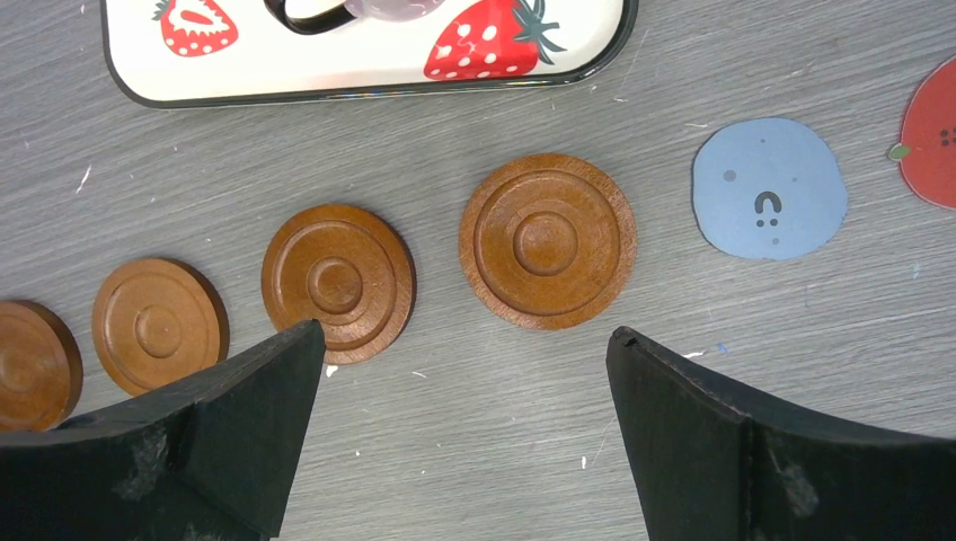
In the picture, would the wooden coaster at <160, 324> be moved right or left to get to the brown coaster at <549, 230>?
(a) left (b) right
b
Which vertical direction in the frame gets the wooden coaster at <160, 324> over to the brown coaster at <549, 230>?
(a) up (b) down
a
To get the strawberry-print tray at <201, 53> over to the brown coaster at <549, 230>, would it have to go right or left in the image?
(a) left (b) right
b
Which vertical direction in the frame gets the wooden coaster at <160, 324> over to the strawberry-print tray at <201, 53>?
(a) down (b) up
b
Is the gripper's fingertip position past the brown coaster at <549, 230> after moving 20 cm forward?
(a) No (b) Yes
b
